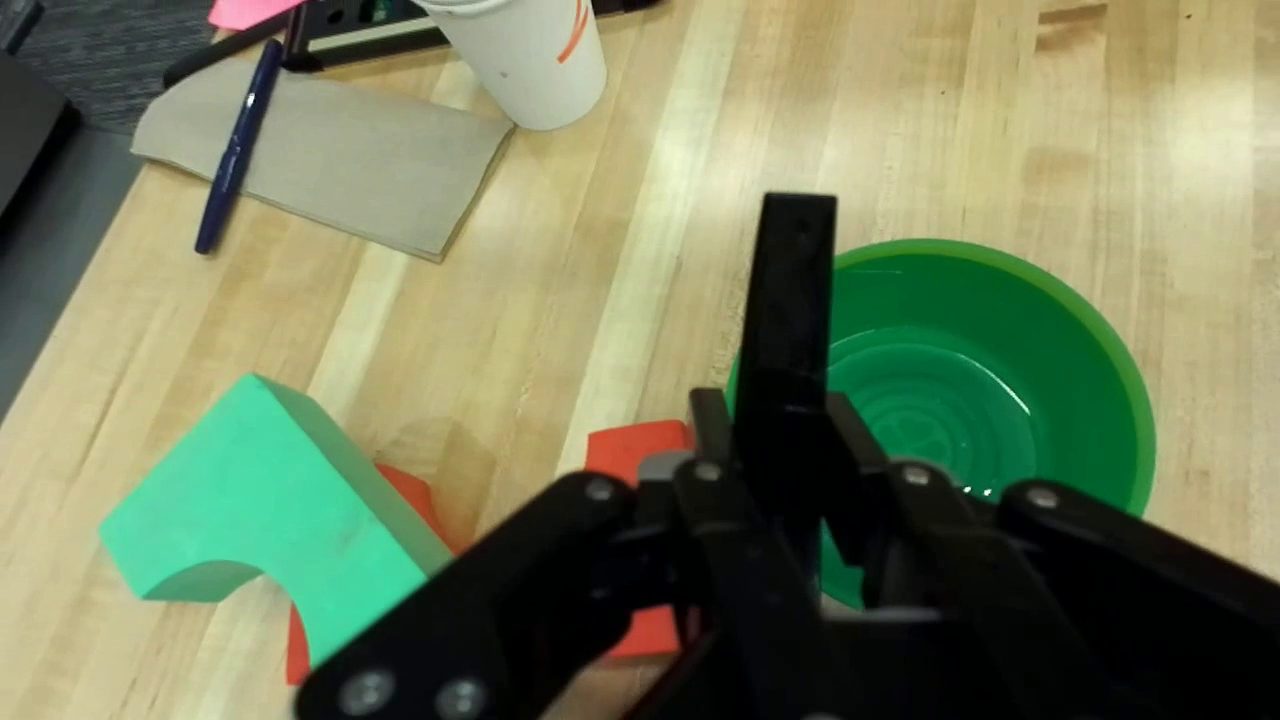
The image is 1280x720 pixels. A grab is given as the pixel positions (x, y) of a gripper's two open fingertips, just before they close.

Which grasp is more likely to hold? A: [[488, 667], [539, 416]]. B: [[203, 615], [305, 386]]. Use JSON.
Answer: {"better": "B", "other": "slips"}

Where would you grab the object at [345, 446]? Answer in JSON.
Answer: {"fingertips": [[256, 607], [332, 387]]}

